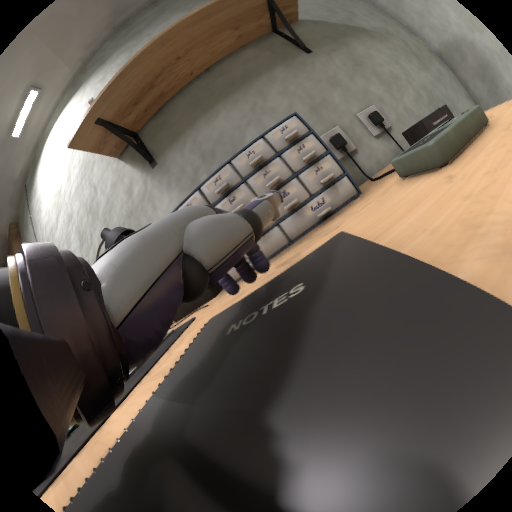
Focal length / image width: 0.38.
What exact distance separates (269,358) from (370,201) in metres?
0.238

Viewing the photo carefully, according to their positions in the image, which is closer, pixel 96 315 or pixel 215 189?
pixel 96 315

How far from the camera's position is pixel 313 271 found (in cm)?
11.4

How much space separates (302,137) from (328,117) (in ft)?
0.854

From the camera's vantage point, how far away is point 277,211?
146mm

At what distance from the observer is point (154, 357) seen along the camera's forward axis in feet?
0.747

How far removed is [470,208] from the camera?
0.052 meters

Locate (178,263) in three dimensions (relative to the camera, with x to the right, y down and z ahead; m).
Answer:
(-0.031, 0.003, 0.074)

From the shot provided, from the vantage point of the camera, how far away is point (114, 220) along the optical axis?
0.620 metres

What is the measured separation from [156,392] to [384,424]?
12.0cm

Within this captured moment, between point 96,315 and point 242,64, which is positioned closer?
point 96,315

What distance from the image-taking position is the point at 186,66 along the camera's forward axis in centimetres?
38.8

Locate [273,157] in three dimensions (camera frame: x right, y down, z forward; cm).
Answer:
(3.1, -17.4, 31.6)

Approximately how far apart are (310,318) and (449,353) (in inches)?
2.06

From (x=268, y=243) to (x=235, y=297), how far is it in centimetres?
12.6

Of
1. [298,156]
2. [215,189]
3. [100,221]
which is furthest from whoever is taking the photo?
[100,221]

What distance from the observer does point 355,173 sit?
46.0cm

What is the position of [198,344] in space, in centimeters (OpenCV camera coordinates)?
(-4.3, 6.5, 13.1)

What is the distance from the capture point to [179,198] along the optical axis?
0.557 metres

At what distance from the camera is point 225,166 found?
13.12 inches

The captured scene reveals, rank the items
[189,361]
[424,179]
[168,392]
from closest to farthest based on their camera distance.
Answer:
[168,392]
[189,361]
[424,179]

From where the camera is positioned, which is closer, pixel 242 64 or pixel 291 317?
pixel 291 317

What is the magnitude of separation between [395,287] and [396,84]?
788 mm
